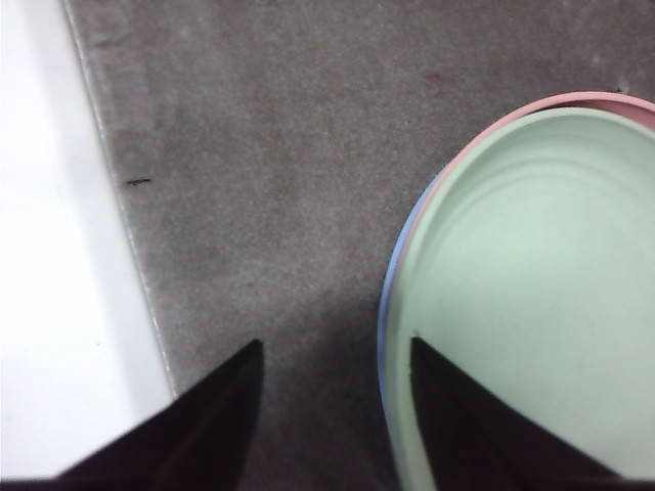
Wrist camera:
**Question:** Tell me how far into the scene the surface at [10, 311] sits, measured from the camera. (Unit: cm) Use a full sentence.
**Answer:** The surface at [10, 311] has a depth from the camera of 15.6 cm.

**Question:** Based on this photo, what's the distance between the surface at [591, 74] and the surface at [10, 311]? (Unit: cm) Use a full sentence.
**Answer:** Taking depth into account, the surface at [591, 74] and the surface at [10, 311] are 28.0 cm apart.

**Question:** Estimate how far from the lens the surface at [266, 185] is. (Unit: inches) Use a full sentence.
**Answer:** From the viewpoint of this photo, the surface at [266, 185] is 7.4 in away.

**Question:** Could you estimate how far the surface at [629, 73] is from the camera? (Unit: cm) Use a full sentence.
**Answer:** The camera sees the surface at [629, 73] at a depth of 25.0 cm.

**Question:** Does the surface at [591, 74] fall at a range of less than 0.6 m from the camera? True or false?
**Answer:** true

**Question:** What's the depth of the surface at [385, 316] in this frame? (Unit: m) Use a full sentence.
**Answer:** The z-distance from the camera to the surface at [385, 316] is 0.171 m.

